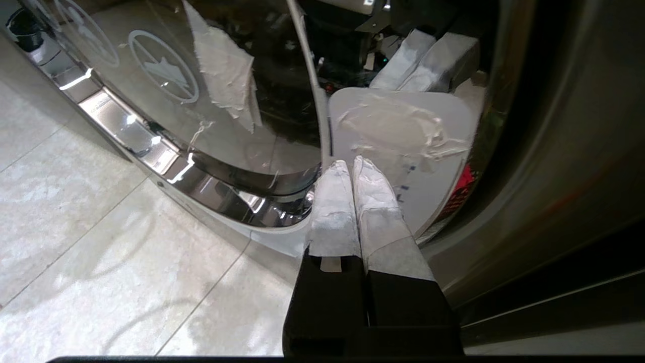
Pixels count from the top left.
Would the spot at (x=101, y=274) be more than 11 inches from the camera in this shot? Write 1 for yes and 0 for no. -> 1
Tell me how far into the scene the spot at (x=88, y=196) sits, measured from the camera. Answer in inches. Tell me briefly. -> About 30.0 inches.
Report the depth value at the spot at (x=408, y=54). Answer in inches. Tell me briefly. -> That's 5.1 inches.
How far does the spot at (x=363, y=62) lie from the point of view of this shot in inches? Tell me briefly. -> 5.6 inches.
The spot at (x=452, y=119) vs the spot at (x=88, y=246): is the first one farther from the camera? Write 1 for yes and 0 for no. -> 0
